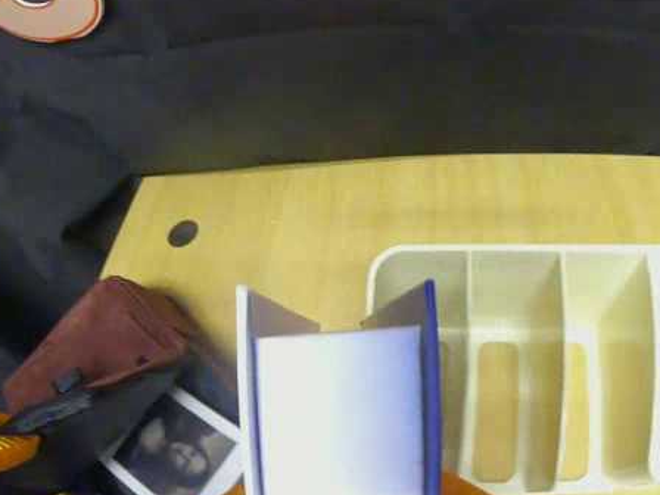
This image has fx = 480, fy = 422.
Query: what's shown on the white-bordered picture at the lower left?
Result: it has a dark black and white image of a person's face.
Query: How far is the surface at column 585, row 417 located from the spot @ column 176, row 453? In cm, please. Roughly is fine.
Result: 47
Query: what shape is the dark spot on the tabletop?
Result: round, like an oval
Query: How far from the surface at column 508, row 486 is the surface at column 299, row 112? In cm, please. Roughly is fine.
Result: 57
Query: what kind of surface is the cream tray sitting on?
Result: a light wooden tabletop
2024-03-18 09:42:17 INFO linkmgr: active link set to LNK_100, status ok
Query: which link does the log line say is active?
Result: the active link is LNK_100.
